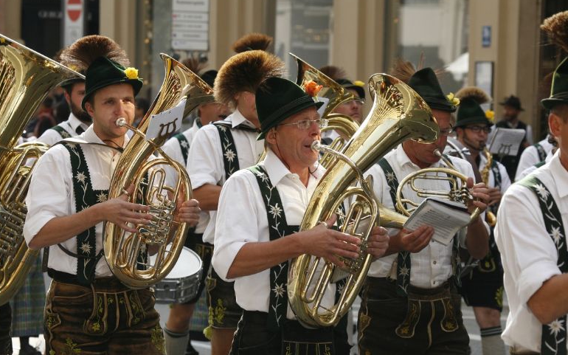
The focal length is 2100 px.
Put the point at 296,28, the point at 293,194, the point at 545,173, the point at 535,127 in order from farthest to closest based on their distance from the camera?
1. the point at 296,28
2. the point at 535,127
3. the point at 293,194
4. the point at 545,173

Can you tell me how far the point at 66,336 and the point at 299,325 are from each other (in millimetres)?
1484

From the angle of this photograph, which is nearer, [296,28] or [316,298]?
[316,298]

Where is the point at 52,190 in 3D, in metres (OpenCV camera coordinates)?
(-1.06, 0.06, 9.58)

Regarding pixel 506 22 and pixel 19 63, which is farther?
pixel 506 22

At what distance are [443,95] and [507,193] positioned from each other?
338cm

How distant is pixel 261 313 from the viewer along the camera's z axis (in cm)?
864

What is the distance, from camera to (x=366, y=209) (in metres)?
8.61

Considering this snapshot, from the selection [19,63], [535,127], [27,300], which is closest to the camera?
[19,63]

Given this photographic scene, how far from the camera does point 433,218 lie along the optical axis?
9044mm

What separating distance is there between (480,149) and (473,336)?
8.33 feet

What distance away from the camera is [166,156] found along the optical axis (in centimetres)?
976

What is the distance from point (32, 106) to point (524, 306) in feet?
14.0

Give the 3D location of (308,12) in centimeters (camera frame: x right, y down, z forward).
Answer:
(43, -288, 3671)

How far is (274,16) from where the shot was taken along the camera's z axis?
38156 millimetres

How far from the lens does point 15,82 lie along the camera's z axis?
1058 centimetres

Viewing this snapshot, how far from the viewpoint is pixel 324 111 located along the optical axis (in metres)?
12.7

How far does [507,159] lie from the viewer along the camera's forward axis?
22351mm

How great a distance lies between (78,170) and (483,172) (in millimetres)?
5555

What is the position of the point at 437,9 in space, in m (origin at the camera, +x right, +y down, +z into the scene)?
(2.44, -2.68, 33.41)

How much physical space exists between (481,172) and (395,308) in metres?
4.83

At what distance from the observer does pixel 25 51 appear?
34.1ft

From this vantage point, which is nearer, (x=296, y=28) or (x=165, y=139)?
(x=165, y=139)
